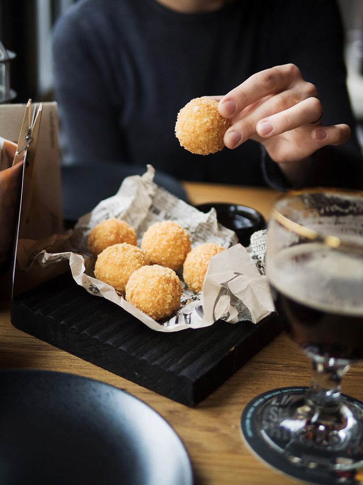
The 3D distance between the fried cheese ball located at (201, 126) and the black dipping bowl located at (237, 219) comes to 12.2 cm.
The 3D distance between the crumpled newspaper wrapping located at (223, 268) and the spot at pixel (139, 184) comes to 16.8 cm.
The 3D distance between the spot at pixel (139, 385) and the spot at pixel (290, 363) comes to 10.4 cm.
The black dipping bowl located at (237, 219) appears at a camera distance of 58.9 cm.
The estimated depth of the crumpled newspaper wrapping located at (223, 268) from the camera is 47.2 cm.
The range from the camera to the fried cheese ball located at (201, 126) is 49.1 cm.
